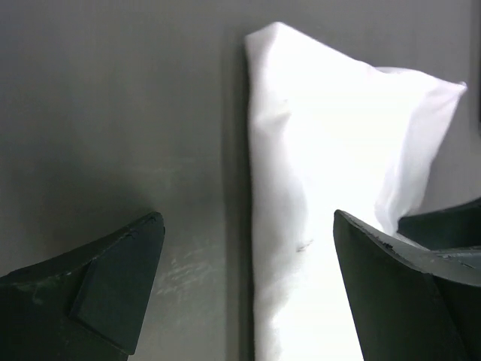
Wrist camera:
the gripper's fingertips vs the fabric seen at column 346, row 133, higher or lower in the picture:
lower
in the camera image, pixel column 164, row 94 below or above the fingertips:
above
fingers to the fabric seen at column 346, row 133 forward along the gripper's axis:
77 mm
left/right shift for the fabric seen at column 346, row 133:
70 mm right
